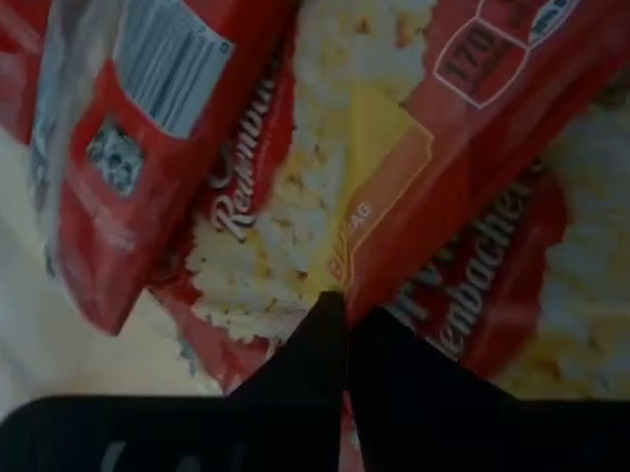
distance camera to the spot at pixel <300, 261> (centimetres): 11.5
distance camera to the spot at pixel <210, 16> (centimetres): 10.1
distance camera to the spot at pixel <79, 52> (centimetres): 12.9
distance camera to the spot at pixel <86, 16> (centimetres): 12.6
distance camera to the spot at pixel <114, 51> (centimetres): 11.7
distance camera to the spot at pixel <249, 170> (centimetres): 11.8
